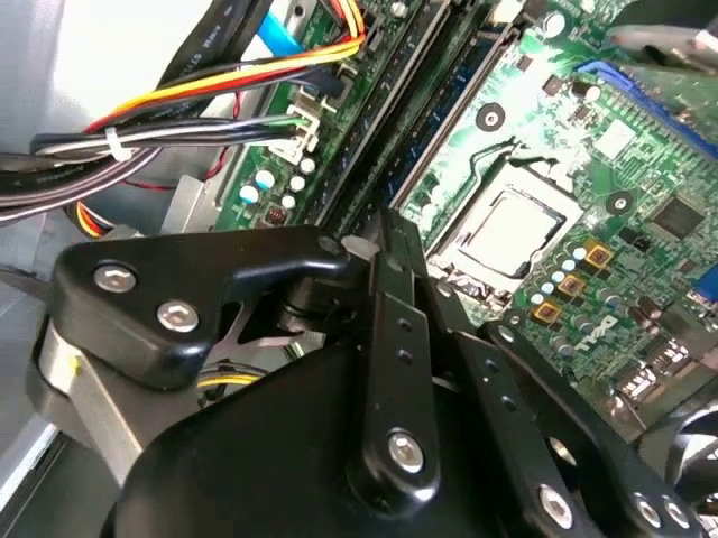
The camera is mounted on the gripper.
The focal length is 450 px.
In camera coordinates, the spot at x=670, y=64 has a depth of 130mm.
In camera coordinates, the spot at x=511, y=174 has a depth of 187mm.
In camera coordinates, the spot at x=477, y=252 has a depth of 204mm.
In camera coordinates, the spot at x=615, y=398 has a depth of 259mm.
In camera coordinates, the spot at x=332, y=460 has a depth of 67mm.
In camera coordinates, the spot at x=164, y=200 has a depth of 206mm.
